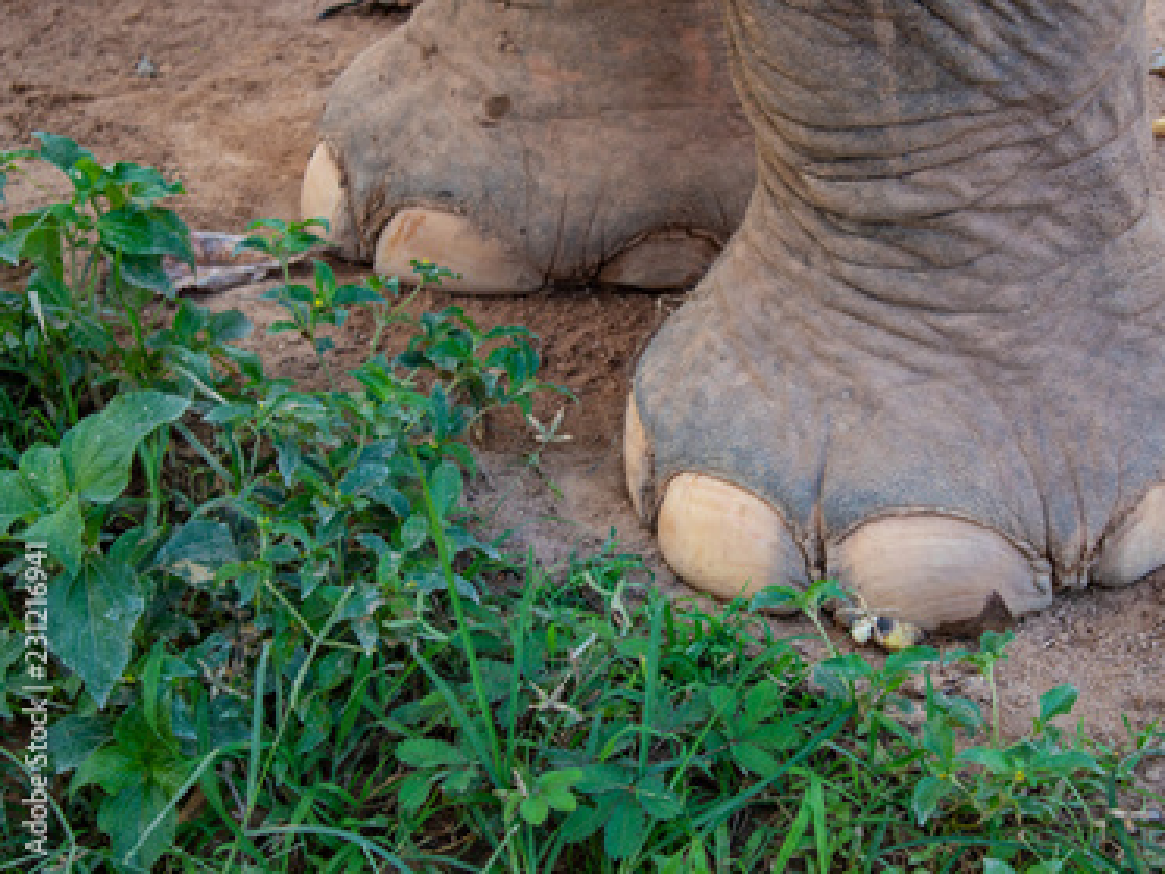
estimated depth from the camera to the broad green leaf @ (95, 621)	47.9 in
